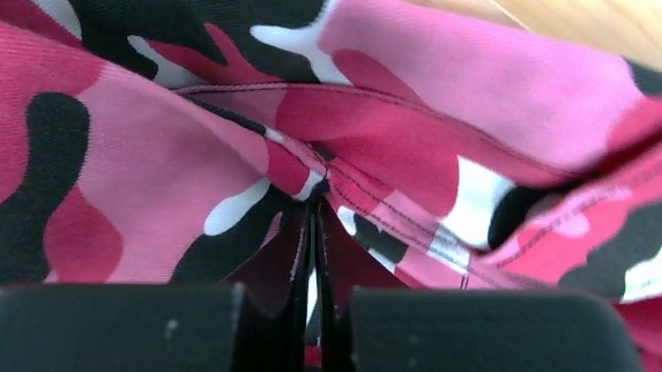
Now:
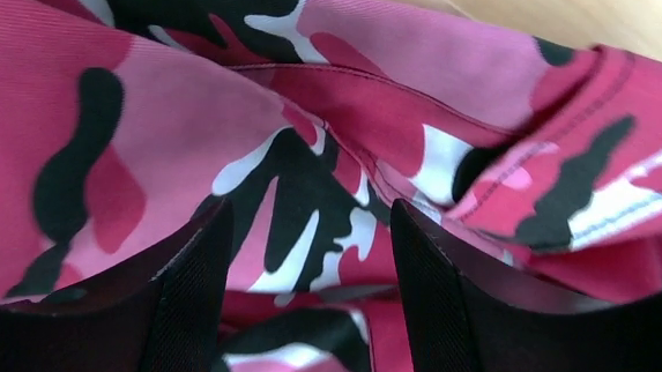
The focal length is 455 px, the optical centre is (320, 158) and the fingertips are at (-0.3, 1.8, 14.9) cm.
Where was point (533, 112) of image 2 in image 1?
[608, 151]
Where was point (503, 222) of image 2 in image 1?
[547, 270]
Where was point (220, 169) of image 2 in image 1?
[214, 205]
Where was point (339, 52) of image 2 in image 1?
[366, 73]
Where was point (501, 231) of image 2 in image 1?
[544, 279]
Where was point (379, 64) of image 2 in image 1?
[416, 88]
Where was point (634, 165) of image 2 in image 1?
out of view
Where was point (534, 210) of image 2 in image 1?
[586, 260]
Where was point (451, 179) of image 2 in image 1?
[488, 222]
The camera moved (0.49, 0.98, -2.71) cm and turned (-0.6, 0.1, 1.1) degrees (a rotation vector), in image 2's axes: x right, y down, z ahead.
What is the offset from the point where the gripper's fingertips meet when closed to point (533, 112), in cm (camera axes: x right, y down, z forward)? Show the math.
Match in image 1: (608, 151)
Lens distortion: small
Corrected for the turn = (608, 151) rotated by (0.6, -0.1, -1.1) degrees = (607, 141)
Parallax in x = 607 − 533 = 74 px
Pixels from centre = 607 − 320 = 287 px
Depth = (focal length × move right − pixels from centre × move ahead) / parallax = (455 × 0.49 − 287 × (-2.71)) / 74 = (222.95 − (-777.77)) / 74 = 1000.72 / 74 = 13.5 cm
Right of the camera = (x − centre x) × depth / focal length = (533 − 320) × 13.5 / 455 = 6.3 cm
Down from the camera = (y − centre y) × depth / focal length = (112 − 158) × 13.5 / 455 = -1.4 cm
Offset = (right, down, depth) − fingertips = (6.3, -1.4, 13.5) − (-0.3, 1.8, 14.9) = (6.6, -3.2, -1.4) cm
Would the fingertips close on that exact spot? no
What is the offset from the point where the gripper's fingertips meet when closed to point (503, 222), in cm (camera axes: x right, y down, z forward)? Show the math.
Match in image 1: (547, 270)
Lens distortion: small
Corrected for the turn = (547, 270) rotated by (0.6, -0.1, -1.1) degrees = (548, 261)
Parallax in x = 548 − 503 = 45 px
Pixels from centre = 548 − 320 = 228 px
Depth = (focal length × move right − pixels from centre × move ahead) / parallax = (455 × 0.49 − 228 × (-2.71)) / 45 = (222.95 − (-617.88)) / 45 = 840.83 / 45 = 18.7 cm
Right of the camera = (x − centre x) × depth / focal length = (503 − 320) × 18.7 / 455 = 7.5 cm
Down from the camera = (y − centre y) × depth / focal length = (222 − 158) × 18.7 / 455 = 2.6 cm
Offset = (right, down, depth) − fingertips = (7.5, 2.6, 18.7) − (-0.3, 1.8, 14.9) = (7.8, 0.8, 3.8) cm
Would the fingertips close on that exact spot? no
